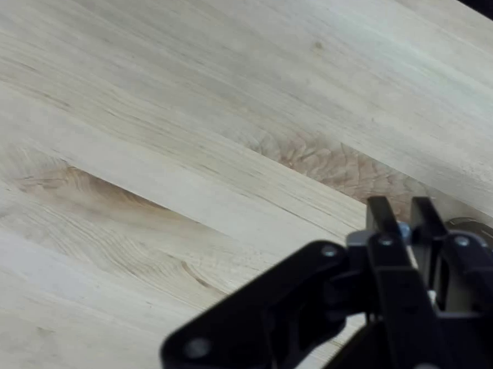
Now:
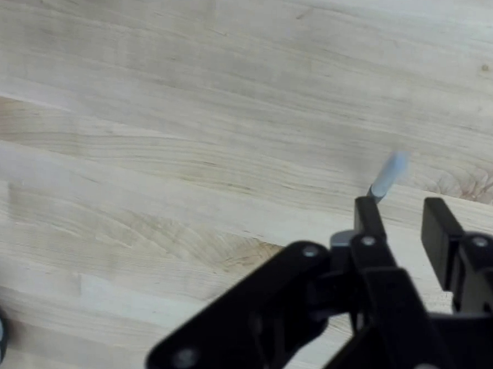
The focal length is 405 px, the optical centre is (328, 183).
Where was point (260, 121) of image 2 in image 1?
[94, 37]
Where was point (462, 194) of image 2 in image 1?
[281, 159]
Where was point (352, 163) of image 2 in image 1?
[182, 104]
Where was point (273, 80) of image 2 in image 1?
out of view
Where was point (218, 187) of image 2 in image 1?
[33, 95]
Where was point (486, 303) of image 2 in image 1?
on the gripper
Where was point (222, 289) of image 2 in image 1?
[13, 211]
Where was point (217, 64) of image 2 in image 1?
out of view
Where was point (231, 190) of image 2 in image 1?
[47, 101]
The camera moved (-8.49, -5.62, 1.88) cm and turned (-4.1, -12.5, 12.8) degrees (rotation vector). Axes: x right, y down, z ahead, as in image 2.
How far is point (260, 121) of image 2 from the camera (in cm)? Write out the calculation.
Match in image 1: (94, 37)
Lens distortion: small
Without the rotation = (94, 37) rotated by (4.1, 12.5, -12.8) degrees = (169, 63)
Disparity in x = 169 - 260 = -91 px
Pixels from centre = 169 - 328 = -159 px
Depth = (focal length * move right - pixels from centre * move ahead) / disparity = (405 * (-8.49) - (-159) * 1.88) / (-91) = (-3438.45 - (-298.92)) / (-91) = -3139.53 / (-91) = 34.5 cm
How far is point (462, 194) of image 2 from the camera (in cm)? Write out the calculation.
Match in image 1: (281, 159)
Lens distortion: small
Without the rotation = (281, 159) rotated by (4.1, 12.5, -12.8) degrees = (362, 131)
Disparity in x = 362 - 462 = -100 px
Pixels from centre = 362 - 328 = 34 px
Depth = (focal length * move right - pixels from centre * move ahead) / disparity = (405 * (-8.49) - 34 * 1.88) / (-100) = (-3438.45 - 63.92) / (-100) = -3502.37 / (-100) = 35.0 cm
